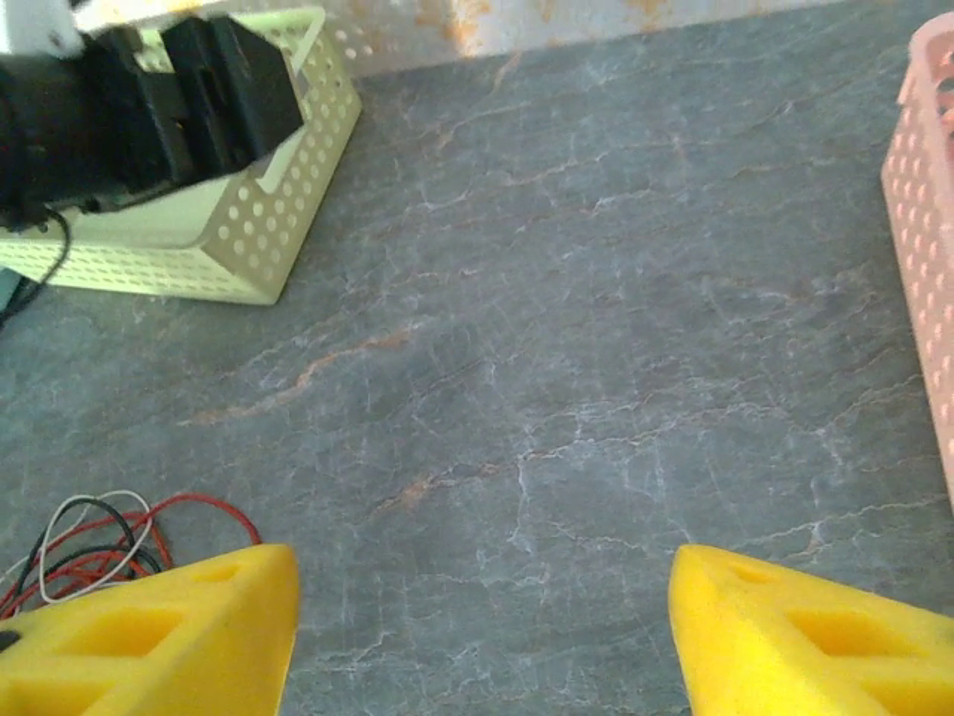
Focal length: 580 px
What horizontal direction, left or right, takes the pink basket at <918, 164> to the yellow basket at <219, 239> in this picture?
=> left
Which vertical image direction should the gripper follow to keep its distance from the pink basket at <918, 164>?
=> down
